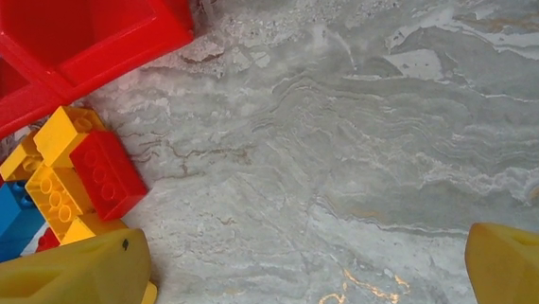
Prompt: The blue brick at (22,220) is how far from the camera?
A. 17 inches
B. 12 inches
Response: B

